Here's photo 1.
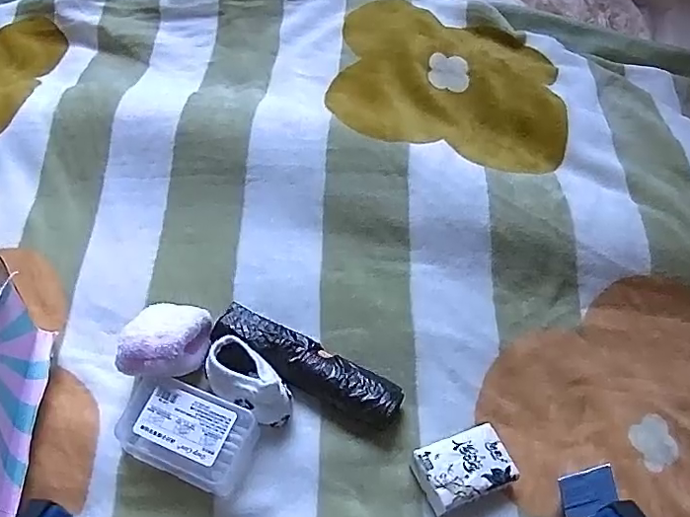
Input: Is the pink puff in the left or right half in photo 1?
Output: Left
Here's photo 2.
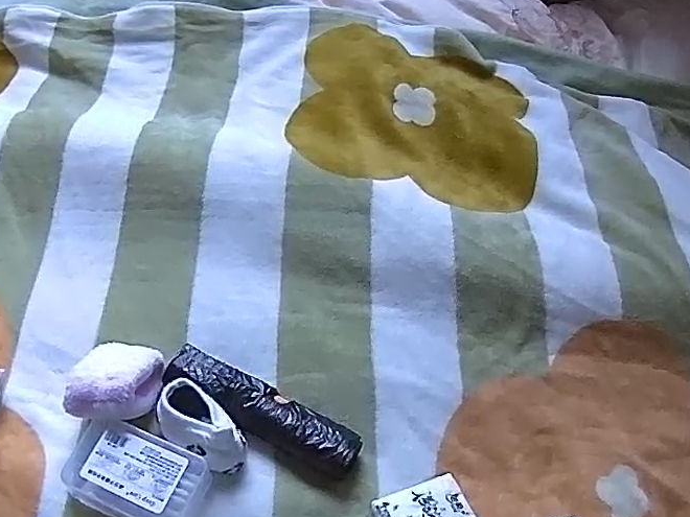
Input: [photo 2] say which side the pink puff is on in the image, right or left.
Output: Left
